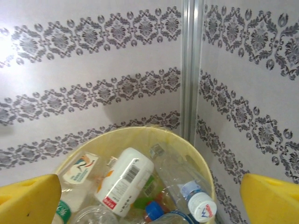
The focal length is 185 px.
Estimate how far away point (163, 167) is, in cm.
30.9
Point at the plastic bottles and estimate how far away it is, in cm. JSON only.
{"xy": [123, 175], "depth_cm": 30.5}
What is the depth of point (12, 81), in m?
0.389
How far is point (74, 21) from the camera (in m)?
0.359
